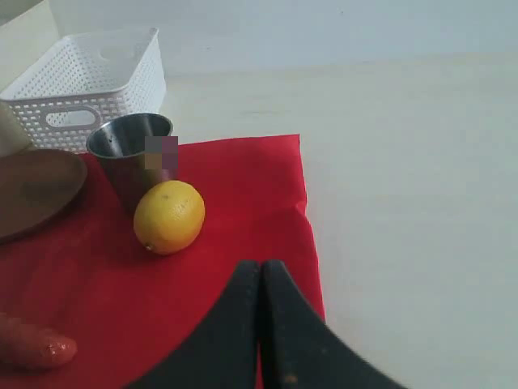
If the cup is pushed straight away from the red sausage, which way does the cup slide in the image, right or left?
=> right
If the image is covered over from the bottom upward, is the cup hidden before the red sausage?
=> no
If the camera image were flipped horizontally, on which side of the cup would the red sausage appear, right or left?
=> right
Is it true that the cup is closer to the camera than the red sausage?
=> no
